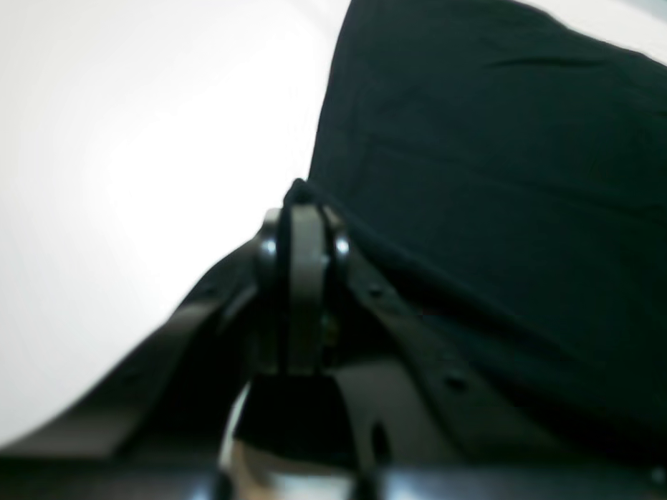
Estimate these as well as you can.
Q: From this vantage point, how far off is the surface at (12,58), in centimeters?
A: Maybe 22.8cm.
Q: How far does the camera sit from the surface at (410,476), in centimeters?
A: Approximately 3.9cm.
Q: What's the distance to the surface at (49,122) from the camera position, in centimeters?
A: It's about 21.7cm away.
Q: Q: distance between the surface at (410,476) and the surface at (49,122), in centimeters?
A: The distance is about 27.1cm.
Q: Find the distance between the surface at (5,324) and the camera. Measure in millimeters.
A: 167mm, roughly.
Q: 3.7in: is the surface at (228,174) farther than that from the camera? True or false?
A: true
